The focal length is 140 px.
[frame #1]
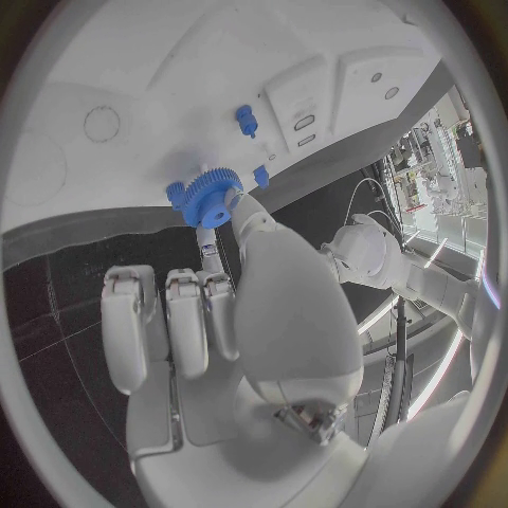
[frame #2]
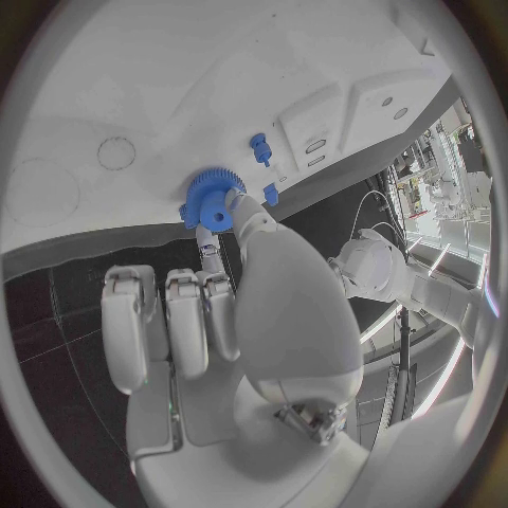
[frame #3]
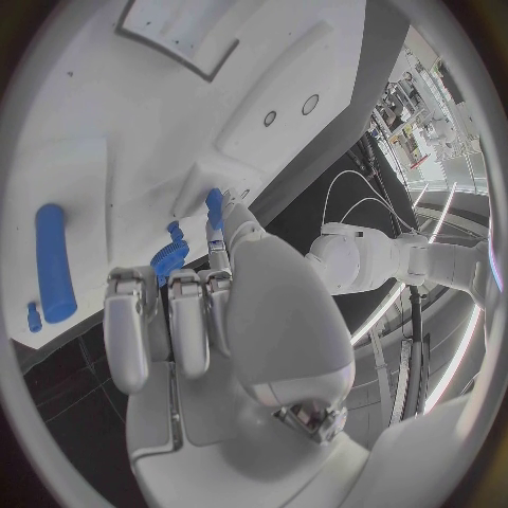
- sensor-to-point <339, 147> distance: 33.6 cm
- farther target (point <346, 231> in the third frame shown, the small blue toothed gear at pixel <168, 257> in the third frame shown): point <346, 231> in the third frame shown
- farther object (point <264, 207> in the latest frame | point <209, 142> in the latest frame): point <264, 207> in the latest frame
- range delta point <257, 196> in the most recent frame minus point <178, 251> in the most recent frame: 8.7 cm
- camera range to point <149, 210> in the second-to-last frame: 12.6 cm
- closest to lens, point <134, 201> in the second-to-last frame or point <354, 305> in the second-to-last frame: point <134, 201> in the second-to-last frame
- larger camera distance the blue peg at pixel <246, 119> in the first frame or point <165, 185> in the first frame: point <165, 185> in the first frame
